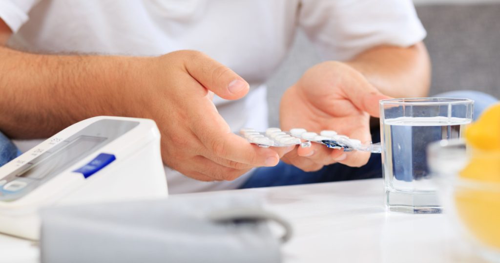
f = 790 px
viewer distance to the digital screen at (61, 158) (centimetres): 61
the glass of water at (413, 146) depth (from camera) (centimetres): 62
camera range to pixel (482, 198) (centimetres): 48
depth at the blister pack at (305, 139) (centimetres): 69
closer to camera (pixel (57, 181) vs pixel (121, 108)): pixel (57, 181)
